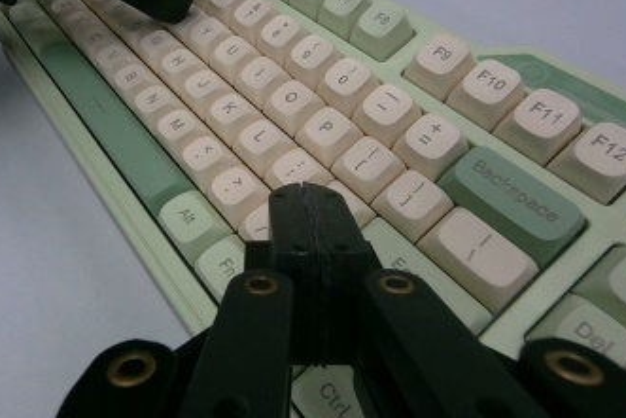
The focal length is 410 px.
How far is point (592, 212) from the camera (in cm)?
11.5
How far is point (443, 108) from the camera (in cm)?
14.0
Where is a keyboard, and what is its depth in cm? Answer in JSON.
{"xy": [490, 157], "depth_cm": 12.2}
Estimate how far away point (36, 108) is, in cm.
22.0
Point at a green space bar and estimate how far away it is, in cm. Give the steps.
Location: (156, 178)
Edges: (95, 137), (128, 109)
Apparent span = √((128 - 95)² + (137 - 109)²) = 43 px
Actual span ≈ 1.7 cm
Distance from the camera = focal length × actual span / apparent span = 410 × 1.7 / 43 = 16.2 cm
